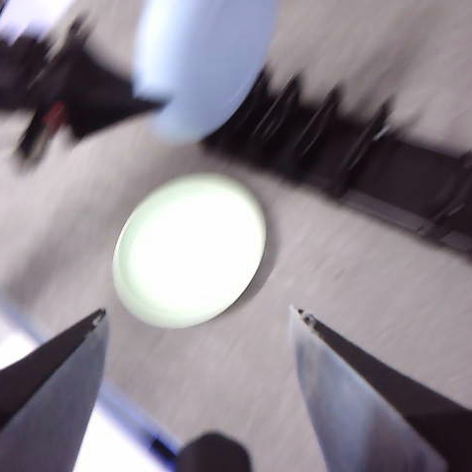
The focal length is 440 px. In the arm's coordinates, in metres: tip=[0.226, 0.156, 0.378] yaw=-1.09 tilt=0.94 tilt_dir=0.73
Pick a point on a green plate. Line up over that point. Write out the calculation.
Green plate: pixel (190, 250)
Going straight down, the gripper lands at: (320, 441)
Error right in the picture ≈ -0.139 m
Error up in the picture ≈ 0.227 m
Picture right, in the arm's axes = (cos(yaw), sin(yaw)) = (cos(-1.09), sin(-1.09)) = (0.462, -0.887)
Picture up, in the arm's axes = (-sin(yaw), cos(yaw)) = (0.887, 0.462)
Move = error right * picture right + error up * picture up = -0.139 * (0.462, -0.887) + 0.227 * (0.887, 0.462) = (0.137, 0.228) m
Target = tip + move = (0.226, 0.156) + (0.137, 0.228) = (0.363, 0.384) m
Distance to move = sqrt(0.137^2 + 0.228^2) = 0.266 m
Already lined up (within 0.02 m)? 0.266 >= 0.02, so no
